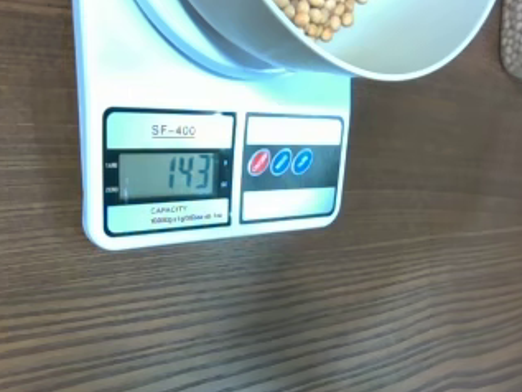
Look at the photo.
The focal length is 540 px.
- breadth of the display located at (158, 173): 1.9cm.
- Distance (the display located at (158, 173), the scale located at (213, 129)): 3.5cm.
